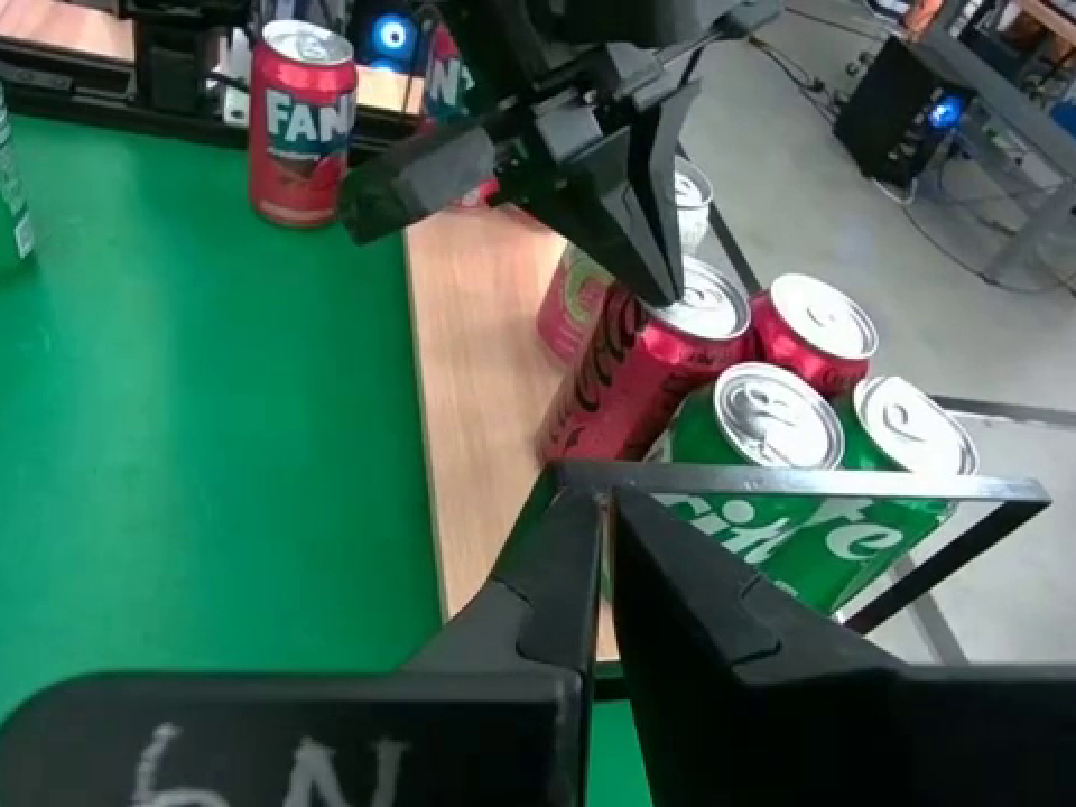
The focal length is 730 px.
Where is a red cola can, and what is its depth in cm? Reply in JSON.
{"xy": [657, 350], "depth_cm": 29.1}
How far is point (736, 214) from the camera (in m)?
2.577
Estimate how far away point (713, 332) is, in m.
0.292
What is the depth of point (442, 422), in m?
0.377
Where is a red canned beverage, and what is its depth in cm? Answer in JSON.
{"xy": [444, 77], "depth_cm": 44.1}
